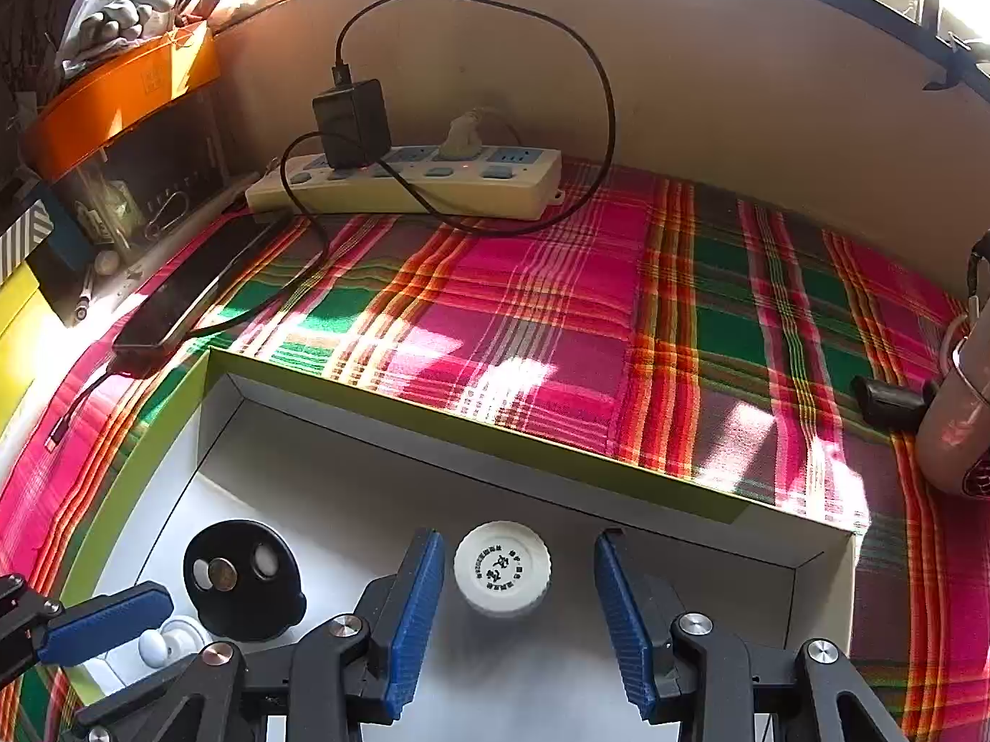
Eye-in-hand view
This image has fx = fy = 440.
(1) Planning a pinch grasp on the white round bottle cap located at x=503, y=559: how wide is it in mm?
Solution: 26 millimetres
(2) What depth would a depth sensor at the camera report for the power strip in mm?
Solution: 240 millimetres
